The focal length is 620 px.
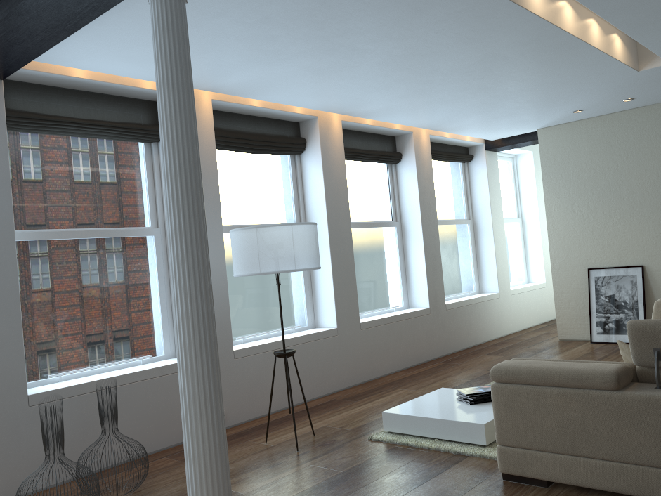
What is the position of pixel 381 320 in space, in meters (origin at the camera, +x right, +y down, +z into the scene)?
(0.61, 0.86, 7.38)

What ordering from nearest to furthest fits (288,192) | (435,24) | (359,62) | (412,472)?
(412,472), (435,24), (359,62), (288,192)

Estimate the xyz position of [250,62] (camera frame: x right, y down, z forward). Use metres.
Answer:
(-0.62, -1.43, 4.80)

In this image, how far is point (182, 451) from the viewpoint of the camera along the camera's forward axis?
5.01 m

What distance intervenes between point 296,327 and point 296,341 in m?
0.42

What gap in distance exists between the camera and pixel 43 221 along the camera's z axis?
490 centimetres

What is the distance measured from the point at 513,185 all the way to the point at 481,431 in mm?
7517

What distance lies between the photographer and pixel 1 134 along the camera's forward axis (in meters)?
4.35

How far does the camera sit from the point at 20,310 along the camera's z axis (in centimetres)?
436

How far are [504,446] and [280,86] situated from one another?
3.51 metres

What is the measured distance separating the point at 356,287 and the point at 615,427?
4.00 m

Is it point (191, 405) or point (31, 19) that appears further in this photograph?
point (31, 19)

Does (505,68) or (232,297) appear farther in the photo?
(232,297)

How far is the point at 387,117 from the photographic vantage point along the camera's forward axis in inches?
283

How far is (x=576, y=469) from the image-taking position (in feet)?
11.3

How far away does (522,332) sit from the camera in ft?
32.2

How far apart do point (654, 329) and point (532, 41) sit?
2.62 meters

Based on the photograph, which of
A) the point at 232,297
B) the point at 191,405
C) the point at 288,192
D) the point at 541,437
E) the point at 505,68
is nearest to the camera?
the point at 191,405

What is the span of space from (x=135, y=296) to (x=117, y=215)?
0.71 metres

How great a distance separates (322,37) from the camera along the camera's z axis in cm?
441

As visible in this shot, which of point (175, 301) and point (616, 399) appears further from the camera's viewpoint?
point (616, 399)

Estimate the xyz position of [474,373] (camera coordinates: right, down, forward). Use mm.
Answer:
(1622, 1412, 7018)

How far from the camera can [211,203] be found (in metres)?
5.66
